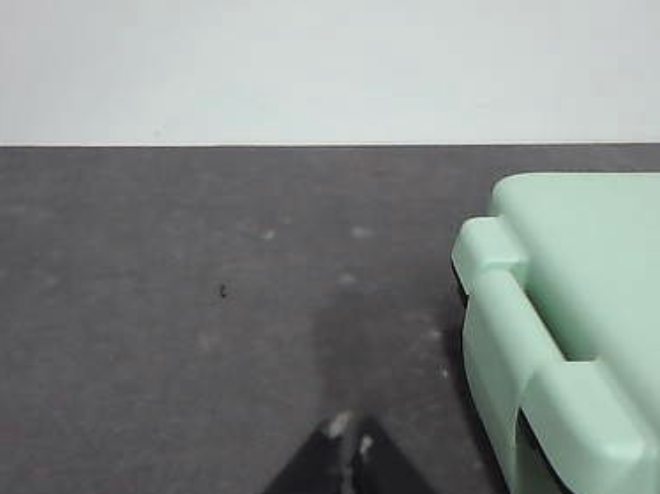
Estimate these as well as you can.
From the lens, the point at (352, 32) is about 699 millimetres away.
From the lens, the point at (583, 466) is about 235 millimetres away.
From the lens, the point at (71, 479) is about 328 millimetres away.
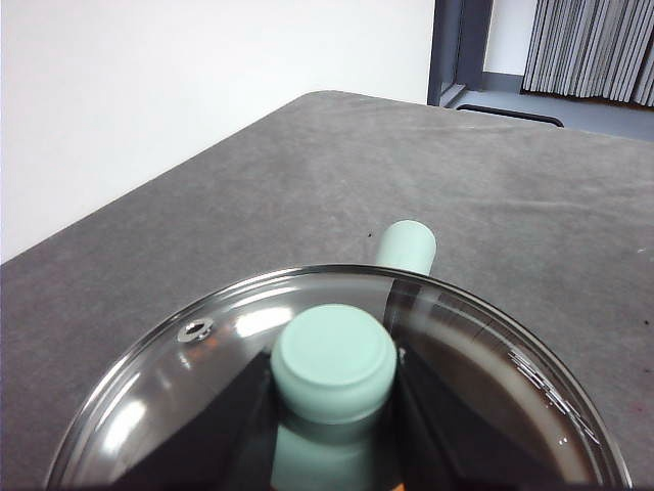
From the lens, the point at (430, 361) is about 171 millimetres away.
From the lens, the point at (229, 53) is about 631 millimetres away.
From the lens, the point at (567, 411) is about 143 millimetres away.
